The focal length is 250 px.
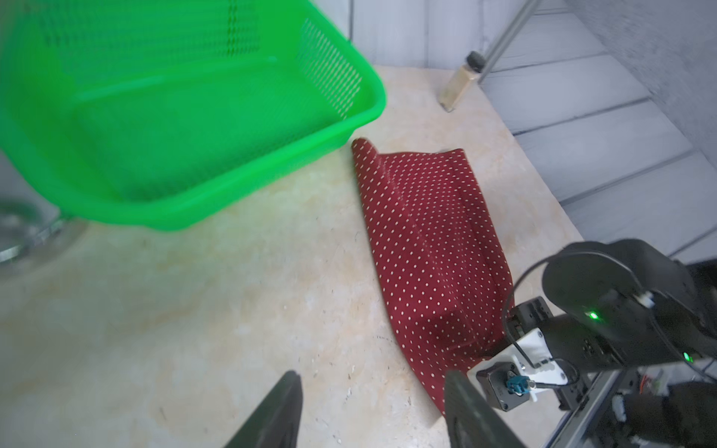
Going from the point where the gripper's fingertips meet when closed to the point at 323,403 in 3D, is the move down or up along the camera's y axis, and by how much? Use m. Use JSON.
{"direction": "down", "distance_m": 0.117}

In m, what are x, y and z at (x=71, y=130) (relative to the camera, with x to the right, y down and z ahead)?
(-0.308, -0.100, 0.265)

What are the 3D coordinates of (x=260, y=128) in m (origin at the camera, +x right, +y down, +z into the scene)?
(-0.146, -0.137, 0.358)

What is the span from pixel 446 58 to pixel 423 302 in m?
0.61

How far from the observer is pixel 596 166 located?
1.935ft

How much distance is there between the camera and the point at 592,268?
174 mm

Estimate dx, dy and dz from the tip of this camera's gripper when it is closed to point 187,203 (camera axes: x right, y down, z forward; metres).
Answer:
(-0.136, -0.070, 0.098)

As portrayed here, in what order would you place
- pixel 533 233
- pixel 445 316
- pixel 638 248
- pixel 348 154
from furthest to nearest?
pixel 533 233
pixel 348 154
pixel 445 316
pixel 638 248

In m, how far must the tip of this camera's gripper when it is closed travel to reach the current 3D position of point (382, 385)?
0.23

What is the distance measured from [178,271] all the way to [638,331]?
0.39 meters

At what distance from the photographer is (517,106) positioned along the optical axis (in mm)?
664

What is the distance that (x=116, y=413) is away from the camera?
203 millimetres

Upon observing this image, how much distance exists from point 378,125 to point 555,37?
51.2cm

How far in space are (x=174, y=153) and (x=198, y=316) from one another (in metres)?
0.18

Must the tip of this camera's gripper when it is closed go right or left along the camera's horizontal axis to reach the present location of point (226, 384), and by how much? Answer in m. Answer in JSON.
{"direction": "left", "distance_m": 0.129}

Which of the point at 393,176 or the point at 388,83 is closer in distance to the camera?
the point at 393,176

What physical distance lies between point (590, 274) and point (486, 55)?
67.8 centimetres

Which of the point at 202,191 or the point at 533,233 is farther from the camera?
the point at 533,233

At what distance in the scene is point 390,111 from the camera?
0.50 m

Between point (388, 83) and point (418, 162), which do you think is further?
point (388, 83)

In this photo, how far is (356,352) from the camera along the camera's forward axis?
29.3cm

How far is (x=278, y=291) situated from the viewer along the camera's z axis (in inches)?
11.33

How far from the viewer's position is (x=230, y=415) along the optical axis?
22.9 centimetres

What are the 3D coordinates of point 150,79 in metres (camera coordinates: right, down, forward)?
(-0.266, -0.177, 0.314)

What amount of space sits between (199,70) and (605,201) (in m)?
0.84

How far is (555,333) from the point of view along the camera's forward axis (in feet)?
0.79

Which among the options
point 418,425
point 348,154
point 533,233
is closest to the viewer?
point 418,425
